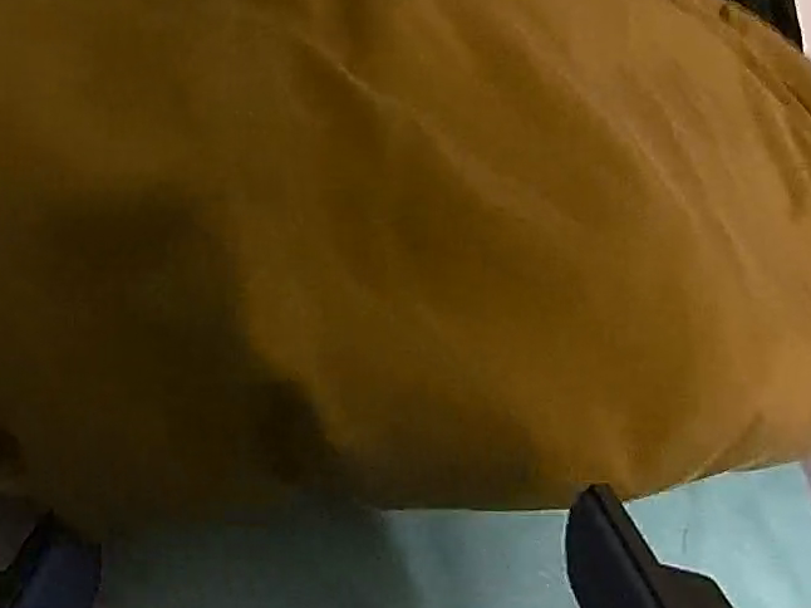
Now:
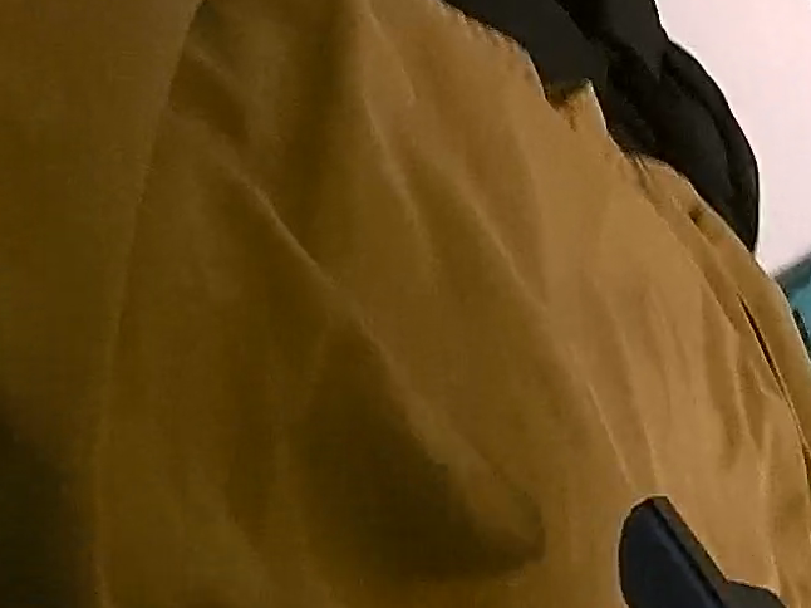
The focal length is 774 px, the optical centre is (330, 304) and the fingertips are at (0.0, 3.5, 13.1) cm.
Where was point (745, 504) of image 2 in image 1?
out of view
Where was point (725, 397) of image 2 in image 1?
[781, 157]
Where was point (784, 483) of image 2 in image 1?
out of view
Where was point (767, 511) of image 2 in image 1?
out of view
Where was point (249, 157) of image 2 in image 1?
[310, 23]
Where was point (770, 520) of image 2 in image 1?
out of view
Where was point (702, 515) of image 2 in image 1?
[786, 263]
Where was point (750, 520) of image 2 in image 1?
out of view
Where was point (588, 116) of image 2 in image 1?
out of view
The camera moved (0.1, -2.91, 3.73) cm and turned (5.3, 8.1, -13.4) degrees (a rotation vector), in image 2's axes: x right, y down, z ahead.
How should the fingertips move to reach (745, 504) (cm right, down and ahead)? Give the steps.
Same point in image 1: out of view, so can't triangulate
Depth by eye ≈ 25.4 cm
Right of the camera ≈ 15.6 cm
Down from the camera ≈ 7.5 cm
From the fingertips = (right, down, depth) - fingertips = (15.6, 7.5, 25.4) - (0.0, 3.5, 13.1) = (15.6, 4.0, 12.3) cm
Is that point where the fingertips would close? no
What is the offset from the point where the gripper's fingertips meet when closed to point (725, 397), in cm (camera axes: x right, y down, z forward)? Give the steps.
Same point in image 1: (781, 157)
Lens distortion: too large to triangulate
Depth by eye ≈ 26.2 cm
Right of the camera ≈ 14.8 cm
Down from the camera ≈ 3.5 cm
From the fingertips = (right, down, depth) - fingertips = (14.8, 3.5, 26.2) - (0.0, 3.5, 13.1) = (14.8, 0.0, 13.1) cm
Is that point where the fingertips would close? no
